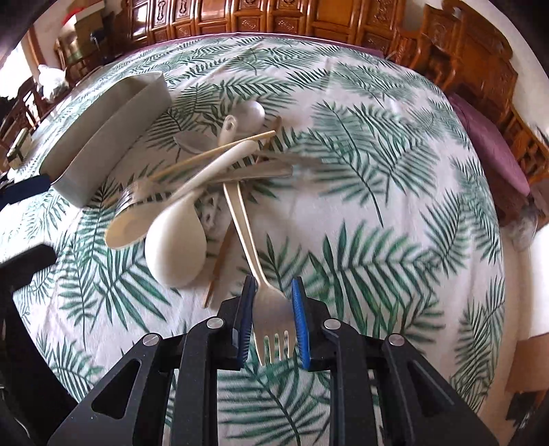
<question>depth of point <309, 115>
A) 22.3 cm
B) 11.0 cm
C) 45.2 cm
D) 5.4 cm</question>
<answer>A) 22.3 cm</answer>
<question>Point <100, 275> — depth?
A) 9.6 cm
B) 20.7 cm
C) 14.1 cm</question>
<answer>C) 14.1 cm</answer>
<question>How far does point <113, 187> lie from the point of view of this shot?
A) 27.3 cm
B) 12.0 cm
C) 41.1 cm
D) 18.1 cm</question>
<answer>D) 18.1 cm</answer>
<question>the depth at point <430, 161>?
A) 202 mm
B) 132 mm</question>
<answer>A) 202 mm</answer>
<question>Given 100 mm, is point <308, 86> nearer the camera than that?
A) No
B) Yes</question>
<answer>A) No</answer>
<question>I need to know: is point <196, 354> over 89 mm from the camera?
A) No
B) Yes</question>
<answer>A) No</answer>
